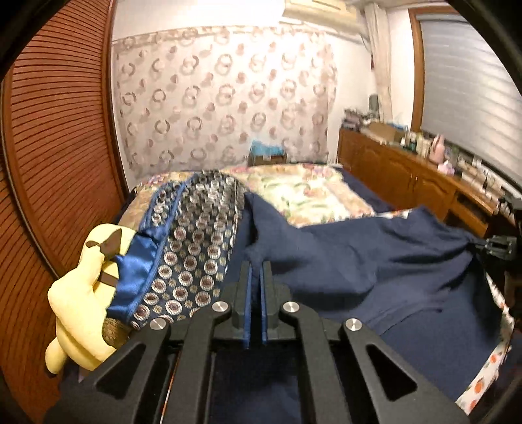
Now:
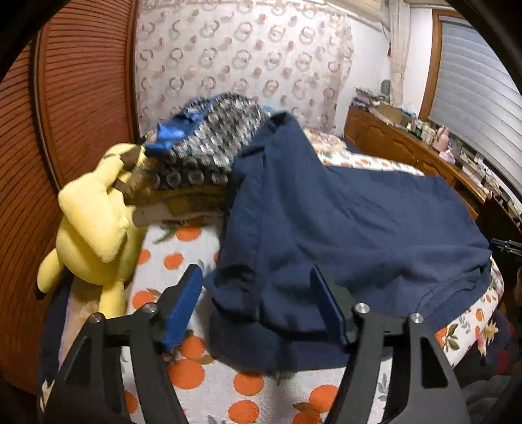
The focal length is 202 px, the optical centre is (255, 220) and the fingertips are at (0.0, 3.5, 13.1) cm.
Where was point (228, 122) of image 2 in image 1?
[198, 238]
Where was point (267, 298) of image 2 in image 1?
out of view
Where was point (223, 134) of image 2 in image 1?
[191, 265]
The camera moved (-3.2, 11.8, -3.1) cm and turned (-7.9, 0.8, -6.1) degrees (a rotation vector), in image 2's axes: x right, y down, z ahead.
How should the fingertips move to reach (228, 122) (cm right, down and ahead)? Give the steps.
Same point in image 1: (198, 238)
Lens distortion: too large to triangulate
Depth ≈ 25.9 cm
Right of the camera ≈ -3.8 cm
Down from the camera ≈ -13.7 cm
From the fingertips = (right, down, depth) − fingertips = (-3.8, -13.7, 25.9) − (0.0, 3.5, 13.1) = (-3.8, -17.2, 12.8) cm
Would the fingertips close on that exact spot? no
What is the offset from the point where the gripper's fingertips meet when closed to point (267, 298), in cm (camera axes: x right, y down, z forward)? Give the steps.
Same point in image 1: out of view, so can't triangulate
Depth ≈ 12.8 cm
Right of the camera ≈ 0.8 cm
Down from the camera ≈ 5.2 cm
From the fingertips = (right, down, depth) − fingertips = (0.8, 5.2, 12.8) − (0.0, 3.5, 13.1) = (0.8, 1.7, -0.3) cm
Would the fingertips close on that exact spot? maybe
